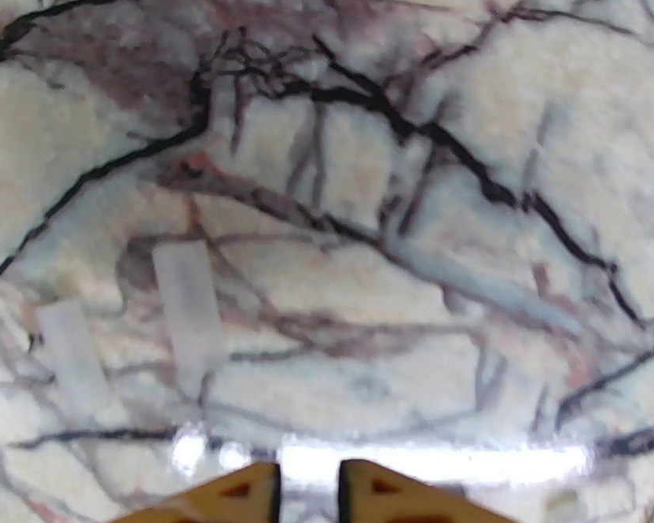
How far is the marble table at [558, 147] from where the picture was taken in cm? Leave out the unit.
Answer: 14.4
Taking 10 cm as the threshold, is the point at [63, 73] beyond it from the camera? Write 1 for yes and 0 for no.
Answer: 1
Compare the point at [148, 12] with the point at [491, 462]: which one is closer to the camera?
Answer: point at [148, 12]
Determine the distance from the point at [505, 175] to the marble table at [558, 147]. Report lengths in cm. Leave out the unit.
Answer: 2.0
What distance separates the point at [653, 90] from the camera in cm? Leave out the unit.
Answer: 14.1
